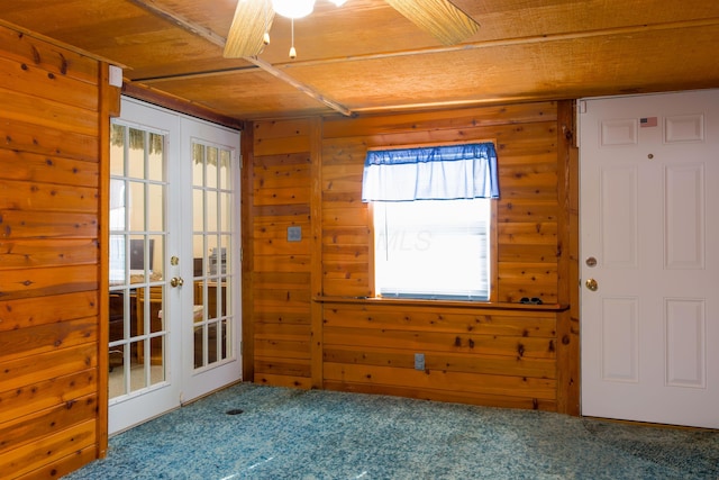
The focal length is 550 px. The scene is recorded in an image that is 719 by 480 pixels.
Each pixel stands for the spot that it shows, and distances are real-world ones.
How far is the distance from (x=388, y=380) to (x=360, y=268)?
2.87ft

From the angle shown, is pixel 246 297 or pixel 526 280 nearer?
pixel 526 280

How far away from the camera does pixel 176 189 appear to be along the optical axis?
3.77 m

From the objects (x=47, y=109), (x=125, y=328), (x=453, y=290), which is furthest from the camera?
(x=453, y=290)

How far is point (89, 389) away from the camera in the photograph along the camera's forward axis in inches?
115

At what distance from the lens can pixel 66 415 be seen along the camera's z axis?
2.79m

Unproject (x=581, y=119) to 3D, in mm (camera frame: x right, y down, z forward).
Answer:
(1489, -807, 3674)

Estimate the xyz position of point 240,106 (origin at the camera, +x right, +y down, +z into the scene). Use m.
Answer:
(-0.86, -0.97, 3.99)

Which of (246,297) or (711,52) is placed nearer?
(711,52)

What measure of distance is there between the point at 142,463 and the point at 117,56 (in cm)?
215

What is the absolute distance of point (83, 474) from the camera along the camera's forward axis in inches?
109

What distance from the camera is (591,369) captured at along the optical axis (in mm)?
3658

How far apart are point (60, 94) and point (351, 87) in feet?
5.39

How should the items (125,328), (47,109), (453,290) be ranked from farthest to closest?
(453,290) > (125,328) > (47,109)

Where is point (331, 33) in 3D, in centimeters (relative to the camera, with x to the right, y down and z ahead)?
(-13, -96, 254)

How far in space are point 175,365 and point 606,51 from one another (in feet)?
10.7

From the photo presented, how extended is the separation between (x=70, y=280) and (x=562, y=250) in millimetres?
3010

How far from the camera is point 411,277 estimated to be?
4102 mm

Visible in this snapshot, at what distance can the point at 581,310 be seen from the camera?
3678 mm

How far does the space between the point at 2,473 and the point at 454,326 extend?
277 centimetres

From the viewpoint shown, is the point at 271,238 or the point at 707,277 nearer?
the point at 707,277

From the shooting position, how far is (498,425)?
349 cm

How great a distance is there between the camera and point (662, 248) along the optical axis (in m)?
3.52
